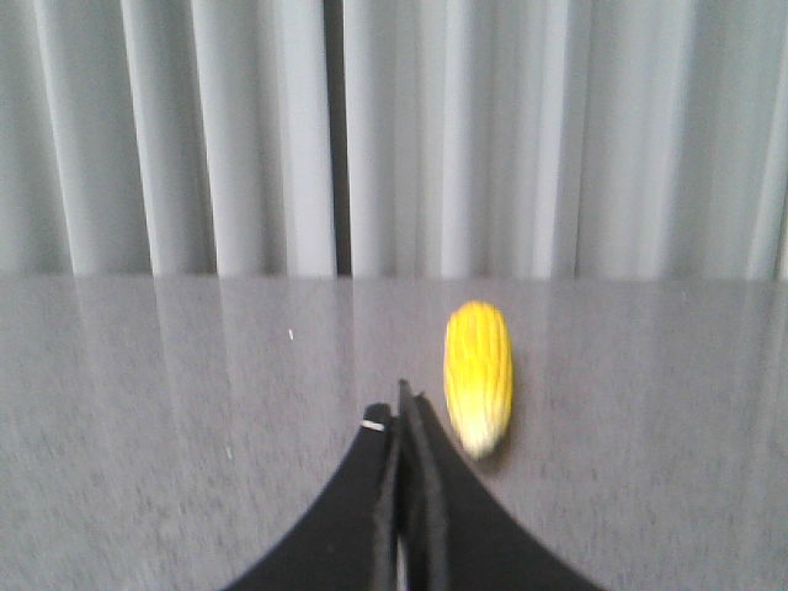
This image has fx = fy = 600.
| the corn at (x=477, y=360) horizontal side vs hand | Right |
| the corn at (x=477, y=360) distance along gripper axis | 269 mm |
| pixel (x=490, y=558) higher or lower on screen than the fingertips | Lower |
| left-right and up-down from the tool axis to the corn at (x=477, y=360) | Right 54 mm / down 124 mm |
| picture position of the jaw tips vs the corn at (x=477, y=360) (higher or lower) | Lower |
